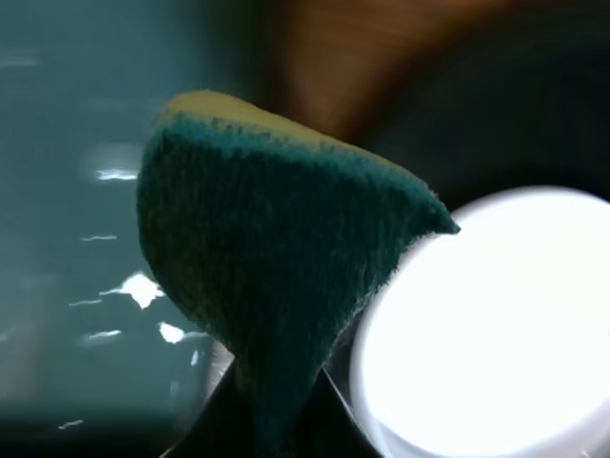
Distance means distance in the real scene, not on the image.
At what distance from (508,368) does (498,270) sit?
69mm

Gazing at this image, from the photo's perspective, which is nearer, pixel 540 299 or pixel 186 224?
pixel 186 224

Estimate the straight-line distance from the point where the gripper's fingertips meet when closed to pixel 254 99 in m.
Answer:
0.135

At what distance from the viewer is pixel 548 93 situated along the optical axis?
218mm

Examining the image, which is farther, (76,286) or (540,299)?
(540,299)

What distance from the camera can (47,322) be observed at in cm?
19.6

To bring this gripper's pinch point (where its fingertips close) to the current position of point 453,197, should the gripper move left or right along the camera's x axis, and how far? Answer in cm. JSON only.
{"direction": "right", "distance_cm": 8.5}

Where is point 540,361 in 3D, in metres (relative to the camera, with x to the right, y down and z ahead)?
(0.149, 0.084, 0.271)

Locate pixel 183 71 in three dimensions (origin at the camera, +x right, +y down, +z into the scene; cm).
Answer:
(-5.4, -7.0, 18.1)

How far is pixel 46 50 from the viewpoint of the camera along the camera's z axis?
16.7 cm

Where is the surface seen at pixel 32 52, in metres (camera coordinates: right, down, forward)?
(-0.116, -0.075, 0.166)

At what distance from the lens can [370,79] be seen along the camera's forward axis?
7.82 inches

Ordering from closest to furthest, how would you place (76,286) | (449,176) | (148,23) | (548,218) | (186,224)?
(186,224) → (148,23) → (76,286) → (449,176) → (548,218)

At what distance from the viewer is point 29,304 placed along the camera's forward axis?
0.629 ft

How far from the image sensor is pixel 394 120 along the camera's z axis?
0.206 m

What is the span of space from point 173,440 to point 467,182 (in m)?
0.213

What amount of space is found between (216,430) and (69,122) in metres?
0.167

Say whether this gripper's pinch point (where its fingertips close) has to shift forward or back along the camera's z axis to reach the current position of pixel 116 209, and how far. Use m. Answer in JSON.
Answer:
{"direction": "forward", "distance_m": 0.094}

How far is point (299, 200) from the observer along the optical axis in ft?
0.232

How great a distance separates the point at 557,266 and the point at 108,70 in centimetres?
26.4

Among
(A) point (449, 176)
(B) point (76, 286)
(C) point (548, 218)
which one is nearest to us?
(B) point (76, 286)

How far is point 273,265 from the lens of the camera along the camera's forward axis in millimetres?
71

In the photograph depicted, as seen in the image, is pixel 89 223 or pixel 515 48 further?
pixel 515 48

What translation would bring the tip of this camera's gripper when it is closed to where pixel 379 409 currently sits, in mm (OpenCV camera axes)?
(52, 73, 154)

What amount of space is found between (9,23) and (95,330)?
0.471ft

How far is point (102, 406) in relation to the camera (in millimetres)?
212

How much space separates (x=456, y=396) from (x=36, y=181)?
26.4cm
